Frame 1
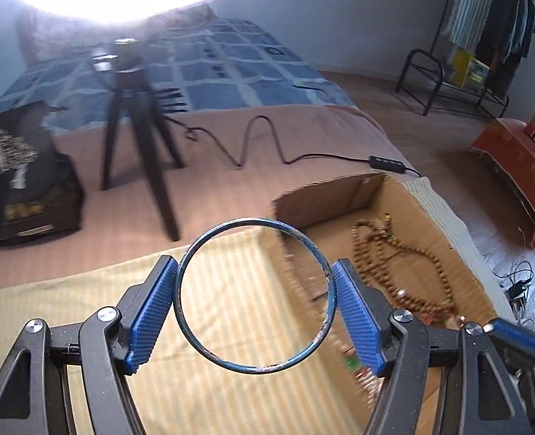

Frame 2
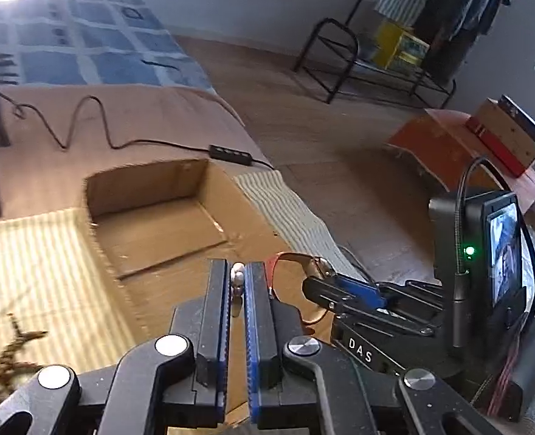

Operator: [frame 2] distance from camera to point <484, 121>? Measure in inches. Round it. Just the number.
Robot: 64
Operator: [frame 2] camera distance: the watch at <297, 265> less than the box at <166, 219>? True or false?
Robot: true
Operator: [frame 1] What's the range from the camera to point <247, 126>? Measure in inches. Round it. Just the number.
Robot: 17
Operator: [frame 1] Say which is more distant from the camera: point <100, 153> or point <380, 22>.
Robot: point <380, 22>
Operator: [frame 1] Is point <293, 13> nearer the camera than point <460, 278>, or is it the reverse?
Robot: point <460, 278>
